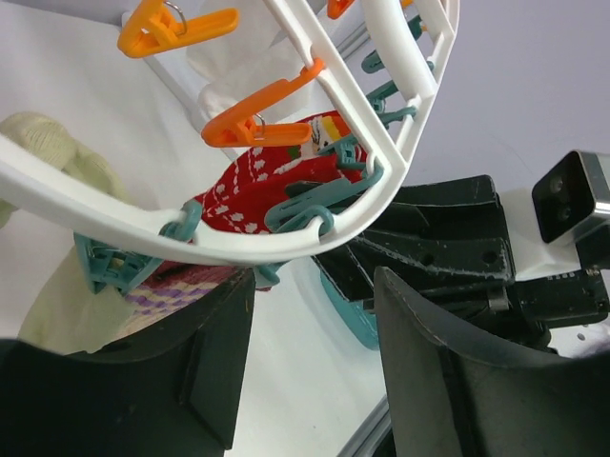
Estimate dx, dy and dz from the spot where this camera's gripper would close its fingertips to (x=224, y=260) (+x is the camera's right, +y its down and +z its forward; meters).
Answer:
(-0.030, -0.008, -0.022)

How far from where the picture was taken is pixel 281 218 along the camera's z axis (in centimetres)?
20.1

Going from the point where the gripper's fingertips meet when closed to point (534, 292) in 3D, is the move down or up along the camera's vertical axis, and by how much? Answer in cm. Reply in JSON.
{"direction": "down", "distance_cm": 2.6}

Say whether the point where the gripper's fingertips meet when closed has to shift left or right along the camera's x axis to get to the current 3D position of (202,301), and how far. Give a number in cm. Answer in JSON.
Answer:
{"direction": "left", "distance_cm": 3.1}

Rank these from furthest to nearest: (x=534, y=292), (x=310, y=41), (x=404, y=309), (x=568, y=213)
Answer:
(x=534, y=292), (x=568, y=213), (x=310, y=41), (x=404, y=309)

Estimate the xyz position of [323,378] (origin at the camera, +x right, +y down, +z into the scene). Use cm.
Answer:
(2.1, 22.7, 56.3)

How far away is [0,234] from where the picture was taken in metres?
0.351

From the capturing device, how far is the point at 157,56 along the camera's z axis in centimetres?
55.5

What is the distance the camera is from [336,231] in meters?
0.162

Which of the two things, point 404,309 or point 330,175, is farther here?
point 330,175

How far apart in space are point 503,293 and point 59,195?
21.3 cm

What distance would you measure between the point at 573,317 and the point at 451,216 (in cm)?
11.8

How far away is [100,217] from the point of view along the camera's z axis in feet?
0.322

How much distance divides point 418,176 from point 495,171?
0.163 m

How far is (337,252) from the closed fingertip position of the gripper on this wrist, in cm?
7.0

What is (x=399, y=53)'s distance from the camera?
22.4 cm

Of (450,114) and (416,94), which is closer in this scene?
(416,94)

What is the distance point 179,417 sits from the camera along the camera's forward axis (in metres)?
0.071

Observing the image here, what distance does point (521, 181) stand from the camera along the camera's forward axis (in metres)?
0.734

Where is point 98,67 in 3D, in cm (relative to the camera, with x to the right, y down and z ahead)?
(-28.5, -21.9, 49.6)

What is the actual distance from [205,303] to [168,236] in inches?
0.95

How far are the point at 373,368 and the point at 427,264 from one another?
0.500m

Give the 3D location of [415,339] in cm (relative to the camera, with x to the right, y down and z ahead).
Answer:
(2.4, 2.5, 8.5)

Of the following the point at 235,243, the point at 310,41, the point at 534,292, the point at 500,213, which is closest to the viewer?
the point at 235,243

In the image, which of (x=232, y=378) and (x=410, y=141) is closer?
(x=232, y=378)

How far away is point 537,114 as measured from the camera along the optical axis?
0.697m

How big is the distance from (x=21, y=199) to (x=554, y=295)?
0.967ft
